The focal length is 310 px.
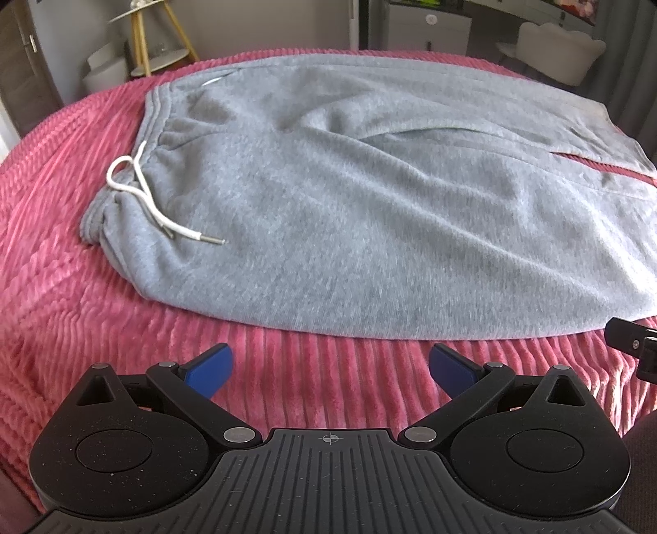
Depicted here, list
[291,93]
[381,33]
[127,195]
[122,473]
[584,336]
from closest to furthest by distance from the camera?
[122,473], [584,336], [127,195], [291,93], [381,33]

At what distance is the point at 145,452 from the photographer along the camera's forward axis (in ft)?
0.165

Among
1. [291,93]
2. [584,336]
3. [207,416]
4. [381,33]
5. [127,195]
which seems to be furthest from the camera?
[381,33]

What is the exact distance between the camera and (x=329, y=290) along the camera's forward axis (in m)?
0.230

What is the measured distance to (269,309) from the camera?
221mm

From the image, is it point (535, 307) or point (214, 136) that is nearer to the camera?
point (535, 307)

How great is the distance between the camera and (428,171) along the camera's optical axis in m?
0.309

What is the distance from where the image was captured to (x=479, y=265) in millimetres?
240

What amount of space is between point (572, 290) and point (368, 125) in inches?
10.71

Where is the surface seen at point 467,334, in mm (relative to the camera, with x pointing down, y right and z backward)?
(43, 98, -212)

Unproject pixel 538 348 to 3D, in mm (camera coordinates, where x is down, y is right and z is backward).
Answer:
(59, 167, -209)

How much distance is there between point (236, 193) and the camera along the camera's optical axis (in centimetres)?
26.7

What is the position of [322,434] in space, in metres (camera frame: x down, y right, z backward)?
(0.035, -0.002, -0.063)

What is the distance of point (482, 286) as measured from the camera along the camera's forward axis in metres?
0.232

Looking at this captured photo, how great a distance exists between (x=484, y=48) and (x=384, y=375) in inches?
70.51

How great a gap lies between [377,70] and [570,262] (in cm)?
41.5

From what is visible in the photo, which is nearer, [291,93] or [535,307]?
[535,307]

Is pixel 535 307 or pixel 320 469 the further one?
pixel 535 307

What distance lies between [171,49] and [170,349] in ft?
7.205

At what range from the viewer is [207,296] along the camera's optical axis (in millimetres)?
222

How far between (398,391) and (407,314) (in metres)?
0.055

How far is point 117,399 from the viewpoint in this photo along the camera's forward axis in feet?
0.216

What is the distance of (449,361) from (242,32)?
2.175m
